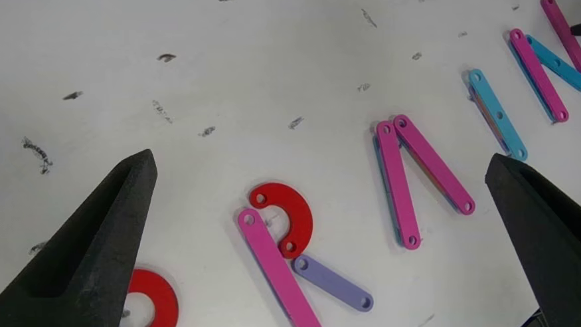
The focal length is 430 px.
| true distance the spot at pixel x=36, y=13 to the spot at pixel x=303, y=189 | 0.28 meters |
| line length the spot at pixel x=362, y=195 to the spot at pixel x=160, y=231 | 0.19 meters |
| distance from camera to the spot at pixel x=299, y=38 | 0.44 meters |
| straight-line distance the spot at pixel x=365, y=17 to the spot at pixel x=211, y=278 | 0.32 meters |
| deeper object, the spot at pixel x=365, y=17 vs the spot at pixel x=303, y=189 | the spot at pixel x=365, y=17 |
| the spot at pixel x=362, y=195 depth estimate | 0.42 meters |
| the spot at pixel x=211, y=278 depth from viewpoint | 0.36 meters |
